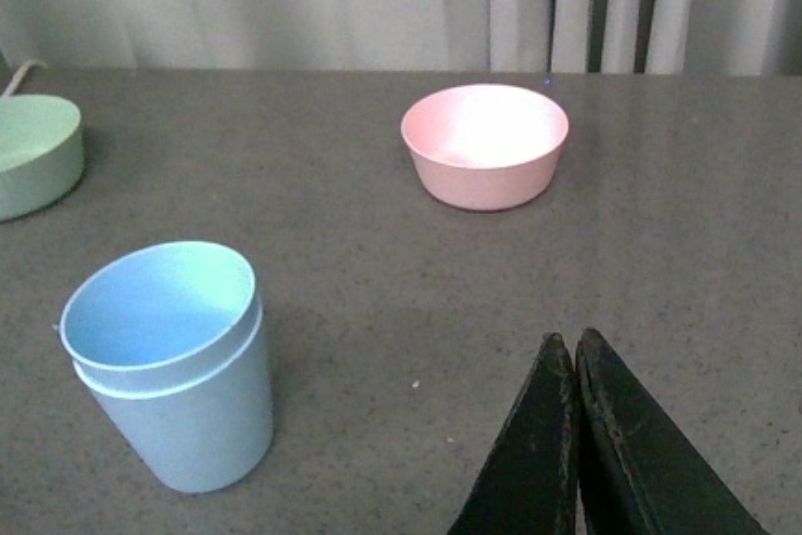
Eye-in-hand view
<question>From the middle of the image, which direction, right or left, should a sideways sweep go so that it reaches the border having never met the cup?</question>
<answer>right</answer>
<question>With pixel x increasing to the right, is the image centre's x minus the cup's x-coordinate positive or negative?</question>
<answer>positive</answer>
